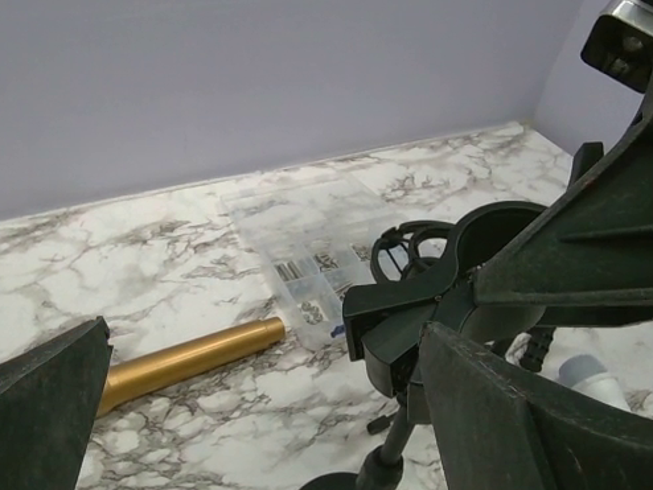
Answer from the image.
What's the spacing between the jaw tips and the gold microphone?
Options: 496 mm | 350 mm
350 mm
